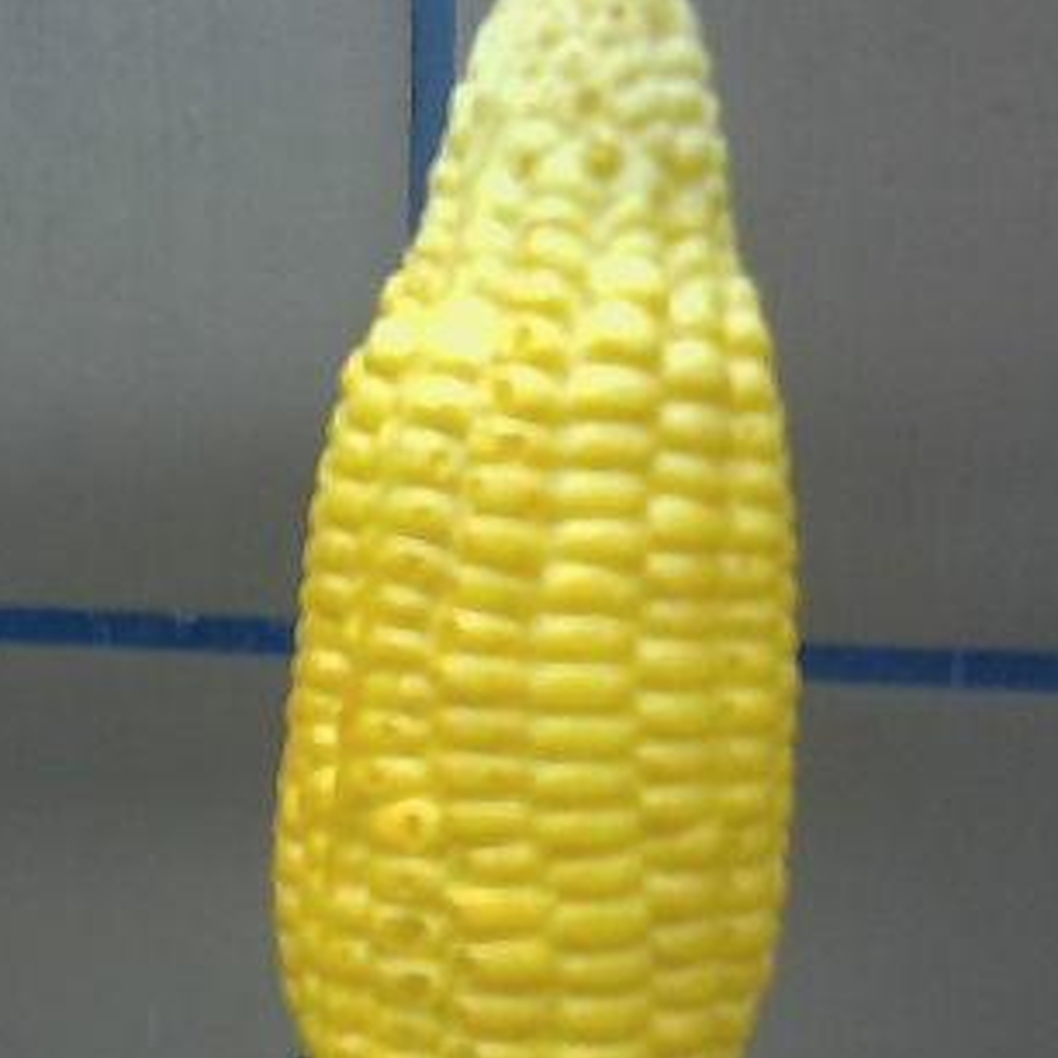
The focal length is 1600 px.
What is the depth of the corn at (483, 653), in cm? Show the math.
Actual size ≈ 4.4 cm
Opposite edges: (297, 640), (794, 677)
Size in pixels = √((794 - 297)² + (677 - 640)²) = 498 px
Distance = focal length · actual size / size in pixels = 1600 · 4.4 / 498 = 14.1 cm
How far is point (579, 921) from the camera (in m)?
0.134
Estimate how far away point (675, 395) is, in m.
0.132
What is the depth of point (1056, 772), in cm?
35.3
